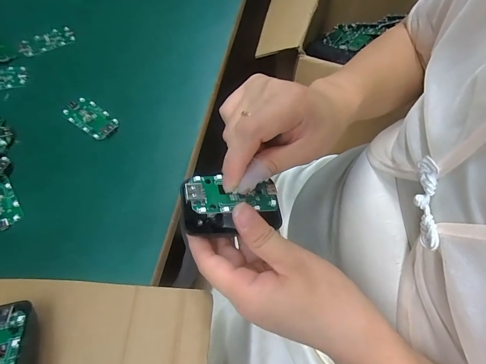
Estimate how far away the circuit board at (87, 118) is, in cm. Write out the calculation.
Opposite edges: (69, 103), (111, 134)
True span ≈ 5.5 cm
Apparent span = √((111 - 69)² + (134 - 103)²) = 52 px
Focal length ≈ 290 px
Depth = focal length × true span / apparent span = 290 × 5.5 / 52 = 30.7 cm
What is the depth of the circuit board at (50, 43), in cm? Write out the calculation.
Opposite edges: (18, 51), (74, 32)
True span ≈ 7.2 cm
Apparent span = √((74 - 18)² + (51 - 32)²) = 59 px
Depth = focal length × true span / apparent span = 290 × 7.2 / 59 = 35.4 cm
